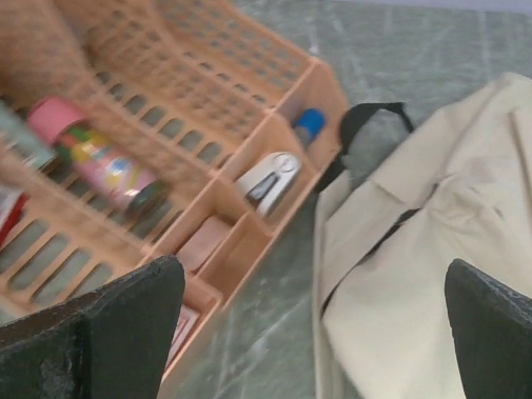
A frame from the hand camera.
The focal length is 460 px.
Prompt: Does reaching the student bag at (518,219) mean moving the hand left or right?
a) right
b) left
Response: a) right

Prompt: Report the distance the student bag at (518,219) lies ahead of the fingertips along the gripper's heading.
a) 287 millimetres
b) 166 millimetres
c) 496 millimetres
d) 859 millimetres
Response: b) 166 millimetres

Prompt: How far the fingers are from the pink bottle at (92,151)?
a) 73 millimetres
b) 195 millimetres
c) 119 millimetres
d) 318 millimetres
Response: d) 318 millimetres

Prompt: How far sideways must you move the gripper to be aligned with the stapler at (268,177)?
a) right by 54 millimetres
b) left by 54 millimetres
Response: b) left by 54 millimetres

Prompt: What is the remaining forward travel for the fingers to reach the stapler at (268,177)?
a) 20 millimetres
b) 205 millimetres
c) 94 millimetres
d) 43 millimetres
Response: b) 205 millimetres

